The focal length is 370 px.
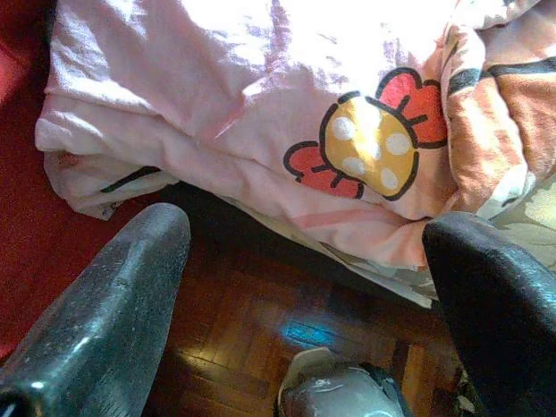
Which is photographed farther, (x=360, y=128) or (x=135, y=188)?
(x=135, y=188)

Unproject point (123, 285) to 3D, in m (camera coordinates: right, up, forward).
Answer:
(-0.027, -0.013, 0.063)

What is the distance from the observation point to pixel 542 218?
251 millimetres

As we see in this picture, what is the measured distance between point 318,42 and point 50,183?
0.919 ft

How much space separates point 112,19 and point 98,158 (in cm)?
11.3

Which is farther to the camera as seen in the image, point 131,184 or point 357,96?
point 131,184

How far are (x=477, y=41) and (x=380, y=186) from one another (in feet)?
0.315

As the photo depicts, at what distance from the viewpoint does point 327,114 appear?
0.227 metres

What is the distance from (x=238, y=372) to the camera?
22.95 inches

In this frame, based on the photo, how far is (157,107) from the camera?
25.4cm

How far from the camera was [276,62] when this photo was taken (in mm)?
226

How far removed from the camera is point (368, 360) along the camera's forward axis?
0.597 meters

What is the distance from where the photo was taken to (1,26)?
0.782 feet

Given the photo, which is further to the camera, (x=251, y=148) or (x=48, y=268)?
(x=48, y=268)

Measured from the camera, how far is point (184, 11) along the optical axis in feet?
0.749

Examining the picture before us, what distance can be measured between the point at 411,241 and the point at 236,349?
44.4 centimetres

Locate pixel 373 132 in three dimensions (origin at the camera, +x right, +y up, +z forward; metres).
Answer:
(0.060, 0.048, 0.224)
